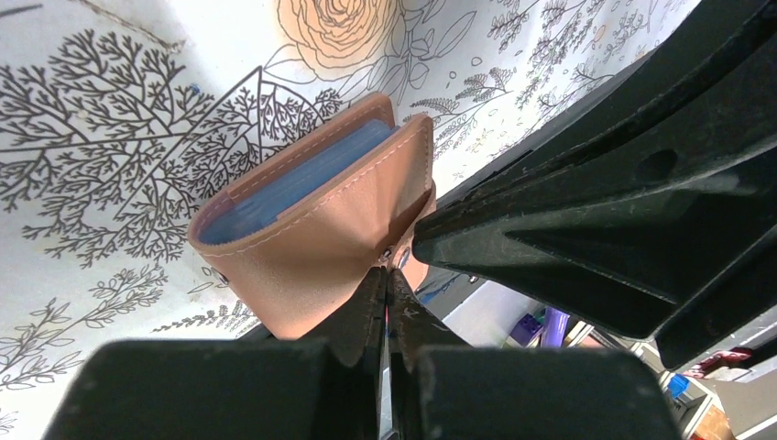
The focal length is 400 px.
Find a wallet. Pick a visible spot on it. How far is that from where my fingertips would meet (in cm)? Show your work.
Where the fingertips would meet: pixel (384, 274), depth ~ 14.9 cm
Wallet: pixel (311, 220), depth ~ 11.1 cm
Ahead = object depth - fingertip depth = 11.1 - 14.9 = -3.8 cm
Right of the fingertips ~ -2.0 cm
Down from the fingertips ~ -2.0 cm
Distance = sqrt(ahead**2 + right**2 + down**2) = sqrt((-3.8)**2 + (-2.0)**2 + (-2.0)**2) = 4.7 cm
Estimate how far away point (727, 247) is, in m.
0.090
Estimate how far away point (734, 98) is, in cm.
7.4
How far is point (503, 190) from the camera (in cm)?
11.8
